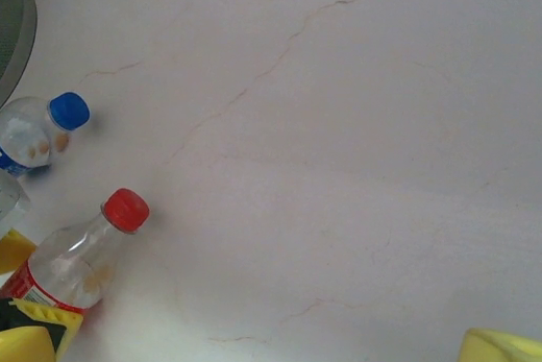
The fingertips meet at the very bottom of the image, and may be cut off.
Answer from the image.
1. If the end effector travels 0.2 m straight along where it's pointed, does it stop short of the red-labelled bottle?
nope
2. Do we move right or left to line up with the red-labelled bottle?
left
